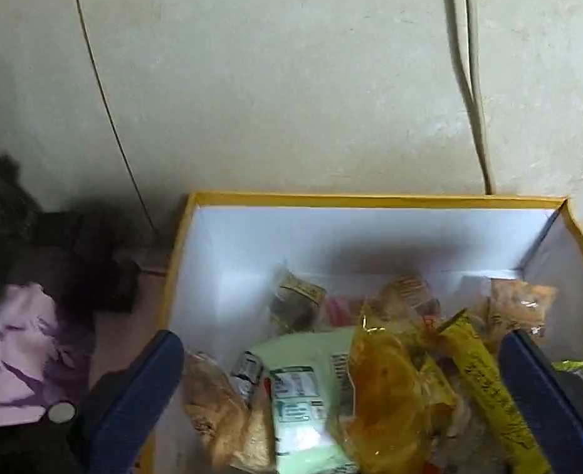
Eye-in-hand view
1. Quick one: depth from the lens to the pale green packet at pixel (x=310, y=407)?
26.3 cm.
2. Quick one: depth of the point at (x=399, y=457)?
23.2 cm.
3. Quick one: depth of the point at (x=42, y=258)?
28.4 cm.
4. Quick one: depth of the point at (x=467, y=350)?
28.1 cm.
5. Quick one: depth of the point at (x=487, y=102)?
27.6 cm.
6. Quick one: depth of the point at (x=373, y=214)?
30.0 cm.
